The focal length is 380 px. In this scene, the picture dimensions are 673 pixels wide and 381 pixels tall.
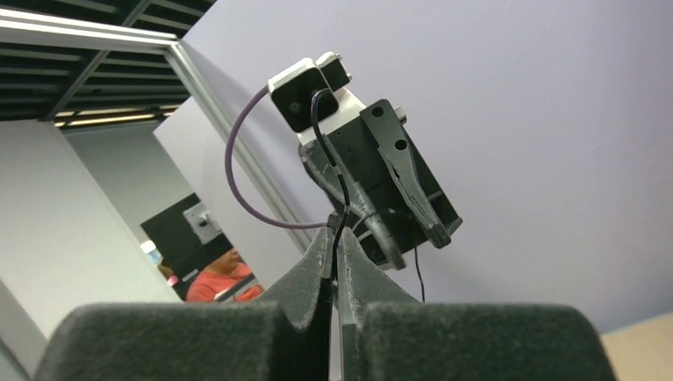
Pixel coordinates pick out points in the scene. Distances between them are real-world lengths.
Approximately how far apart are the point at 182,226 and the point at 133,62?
8.285 ft

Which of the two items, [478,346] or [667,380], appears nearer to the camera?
[478,346]

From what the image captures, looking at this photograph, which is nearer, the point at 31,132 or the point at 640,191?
the point at 640,191

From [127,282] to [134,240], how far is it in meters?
0.342

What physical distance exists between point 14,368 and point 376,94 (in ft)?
9.911

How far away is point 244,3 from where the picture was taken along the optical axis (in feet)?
2.478

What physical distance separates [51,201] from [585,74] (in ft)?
10.531

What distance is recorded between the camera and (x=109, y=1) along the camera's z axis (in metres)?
2.217

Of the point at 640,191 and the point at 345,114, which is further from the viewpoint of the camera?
the point at 640,191

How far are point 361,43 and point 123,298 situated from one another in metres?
2.790

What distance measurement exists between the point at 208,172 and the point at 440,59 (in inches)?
25.62

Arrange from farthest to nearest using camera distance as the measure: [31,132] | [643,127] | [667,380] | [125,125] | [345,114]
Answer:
[125,125]
[31,132]
[643,127]
[667,380]
[345,114]

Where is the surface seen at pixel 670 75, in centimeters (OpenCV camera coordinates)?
(50.5, -17.3, 56.7)

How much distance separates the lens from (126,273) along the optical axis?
2.846 m

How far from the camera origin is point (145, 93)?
11.937 ft

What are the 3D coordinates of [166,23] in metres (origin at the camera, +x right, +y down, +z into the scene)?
(-1.174, -1.152, 2.627)

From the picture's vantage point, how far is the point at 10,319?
2325 mm

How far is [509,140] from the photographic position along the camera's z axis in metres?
0.665

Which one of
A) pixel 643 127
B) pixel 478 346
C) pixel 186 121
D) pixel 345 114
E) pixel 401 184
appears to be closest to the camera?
pixel 478 346

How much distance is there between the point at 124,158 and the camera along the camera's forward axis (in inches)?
136.34

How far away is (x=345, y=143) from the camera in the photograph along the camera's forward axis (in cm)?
27.7

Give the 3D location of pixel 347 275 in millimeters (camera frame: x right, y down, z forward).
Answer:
(3, 21, 95)

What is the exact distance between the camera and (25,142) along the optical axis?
2756mm
